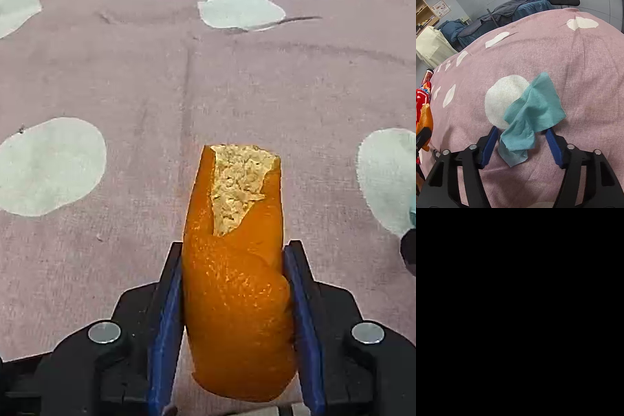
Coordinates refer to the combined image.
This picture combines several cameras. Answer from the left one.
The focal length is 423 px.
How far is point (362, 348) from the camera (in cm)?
7.3
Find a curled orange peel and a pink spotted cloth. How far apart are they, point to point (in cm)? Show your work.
Curled orange peel: pixel (237, 290), depth ≈ 9.6 cm
Pink spotted cloth: pixel (30, 43), depth ≈ 27.6 cm
Gap across the image ≈ 18.7 cm
Depth gap = 27.6 - 9.6 = 18.0 cm
Straight-line distance = √(gap across the image² + depth gap²) = √(18.7² + 18.0²) = 26.0 cm
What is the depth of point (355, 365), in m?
0.07
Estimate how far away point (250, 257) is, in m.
0.11
